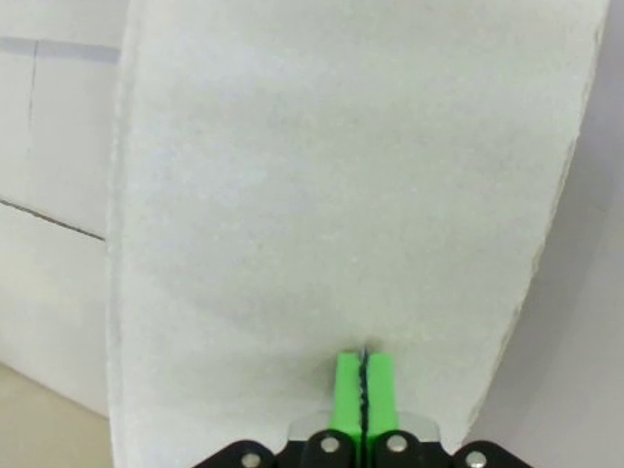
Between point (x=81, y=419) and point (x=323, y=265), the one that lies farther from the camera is point (x=81, y=419).
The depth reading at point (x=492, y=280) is 122 mm.
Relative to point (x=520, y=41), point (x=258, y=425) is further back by 40 mm.
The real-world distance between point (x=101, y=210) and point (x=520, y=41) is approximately 216 mm.
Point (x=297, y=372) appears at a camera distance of 134 mm.
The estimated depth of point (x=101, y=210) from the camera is 250 mm.
